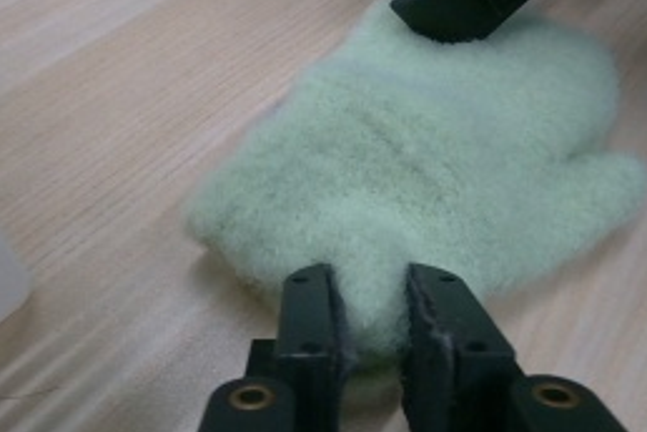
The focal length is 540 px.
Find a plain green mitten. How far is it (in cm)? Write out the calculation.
Pixel: (425, 159)
Edge pixels: (321, 64), (532, 275)
Size in the image = sqrt((532 - 321)**2 + (275 - 64)**2) = 298 px
True size ~ 6.1 cm
Distance = focal length * true size / size in the image = 540 * 6.1 / 298 = 11.1 cm
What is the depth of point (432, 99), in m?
0.109
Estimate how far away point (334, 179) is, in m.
0.101
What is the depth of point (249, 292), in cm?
11.8
